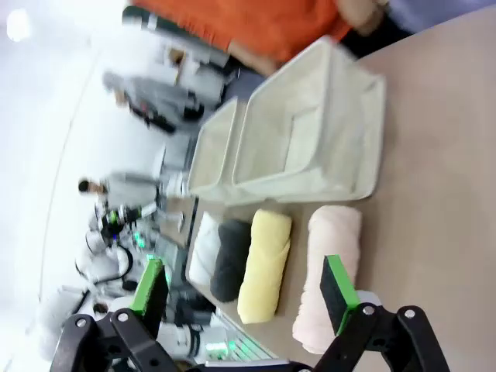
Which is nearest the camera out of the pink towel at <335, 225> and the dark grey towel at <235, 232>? pink towel
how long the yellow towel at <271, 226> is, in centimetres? 22.0
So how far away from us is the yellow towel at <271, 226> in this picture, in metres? 0.527
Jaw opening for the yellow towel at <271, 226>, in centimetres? 7.1
